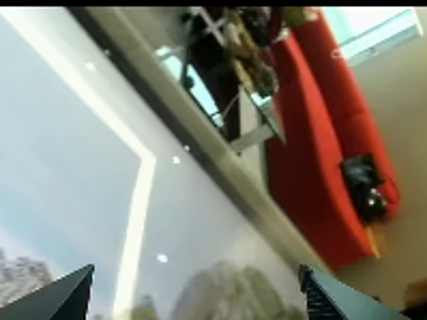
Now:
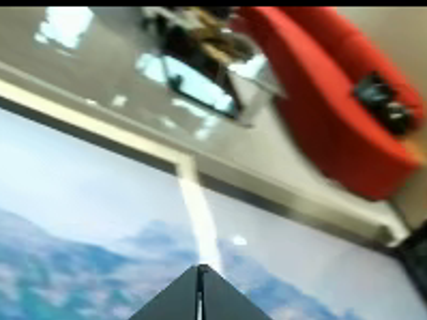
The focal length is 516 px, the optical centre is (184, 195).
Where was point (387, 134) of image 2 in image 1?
[356, 215]
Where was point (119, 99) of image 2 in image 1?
hidden
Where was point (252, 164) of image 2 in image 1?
hidden
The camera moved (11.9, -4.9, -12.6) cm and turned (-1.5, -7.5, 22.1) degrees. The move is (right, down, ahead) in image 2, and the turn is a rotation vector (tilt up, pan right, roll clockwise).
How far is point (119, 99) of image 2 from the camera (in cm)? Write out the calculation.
Match in image 1: hidden, so can't triangulate
Depth by eye: about 196.6 cm
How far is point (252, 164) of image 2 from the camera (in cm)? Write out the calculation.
Match in image 1: hidden, so can't triangulate
Depth by eye: about 220.0 cm
